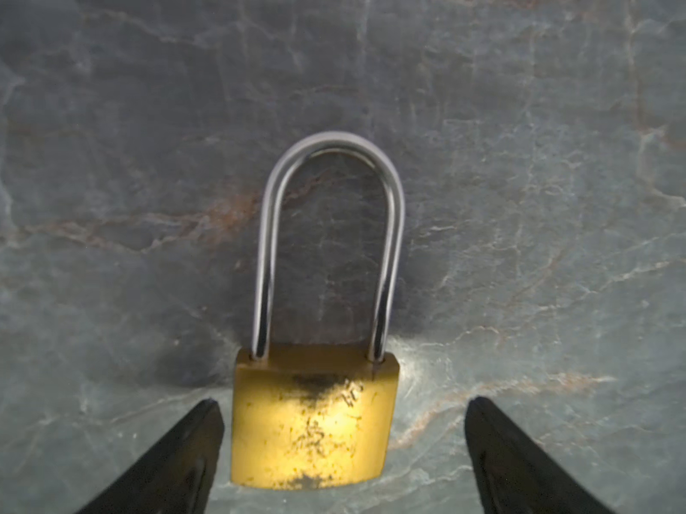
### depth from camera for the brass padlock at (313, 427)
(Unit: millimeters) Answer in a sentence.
From the viewpoint of this photo, the brass padlock at (313, 427) is 98 millimeters away.

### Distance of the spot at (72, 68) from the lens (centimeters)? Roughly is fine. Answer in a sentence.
Looking through the camera, the spot at (72, 68) is about 8 centimeters away.

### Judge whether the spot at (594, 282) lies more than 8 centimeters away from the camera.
yes

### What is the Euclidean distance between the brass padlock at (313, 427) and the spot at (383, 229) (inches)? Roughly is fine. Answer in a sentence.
The distance separating the brass padlock at (313, 427) and the spot at (383, 229) is roughly 3 inches.

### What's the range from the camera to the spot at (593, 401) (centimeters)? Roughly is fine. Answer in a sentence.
Seen from the camera, the spot at (593, 401) lies at a depth of 14 centimeters.

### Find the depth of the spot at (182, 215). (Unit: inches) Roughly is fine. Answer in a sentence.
The camera is separated from the spot at (182, 215) by 4 inches.

